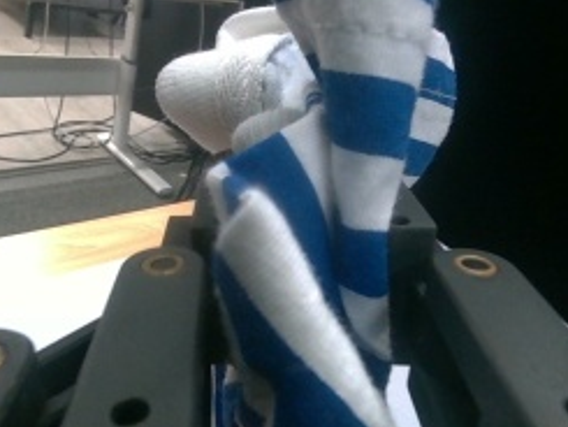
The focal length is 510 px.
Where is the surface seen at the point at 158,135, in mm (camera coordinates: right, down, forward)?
(-614, -378, 2452)

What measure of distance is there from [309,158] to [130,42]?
209.8cm

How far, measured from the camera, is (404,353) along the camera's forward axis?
0.297 ft

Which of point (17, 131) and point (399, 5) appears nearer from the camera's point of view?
point (399, 5)

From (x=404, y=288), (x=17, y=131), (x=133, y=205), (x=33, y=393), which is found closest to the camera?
(x=33, y=393)

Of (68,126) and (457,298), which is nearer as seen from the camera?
(457,298)

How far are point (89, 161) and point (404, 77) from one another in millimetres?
2154

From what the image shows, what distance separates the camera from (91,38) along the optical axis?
240.8 cm

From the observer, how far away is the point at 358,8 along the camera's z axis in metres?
0.067

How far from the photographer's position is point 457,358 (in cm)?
7.0

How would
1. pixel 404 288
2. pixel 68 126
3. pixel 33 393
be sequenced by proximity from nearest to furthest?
pixel 33 393 → pixel 404 288 → pixel 68 126

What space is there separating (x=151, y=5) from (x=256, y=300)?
7.344 feet

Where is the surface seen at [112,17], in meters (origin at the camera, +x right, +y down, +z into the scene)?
(-0.831, -0.945, 2.431)

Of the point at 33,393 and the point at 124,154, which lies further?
the point at 124,154

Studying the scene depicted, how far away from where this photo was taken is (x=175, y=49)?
6.900ft

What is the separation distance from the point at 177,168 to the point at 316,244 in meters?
2.238

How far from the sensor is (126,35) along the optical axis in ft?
6.445

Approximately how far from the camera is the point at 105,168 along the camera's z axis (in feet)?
6.689

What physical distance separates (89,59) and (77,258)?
1630 millimetres

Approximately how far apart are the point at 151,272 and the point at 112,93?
216.5cm

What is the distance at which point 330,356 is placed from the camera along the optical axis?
68 mm

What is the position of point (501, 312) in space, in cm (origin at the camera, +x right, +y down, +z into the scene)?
(3.0, 1.4, 7.0)

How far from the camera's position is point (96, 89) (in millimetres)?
1996
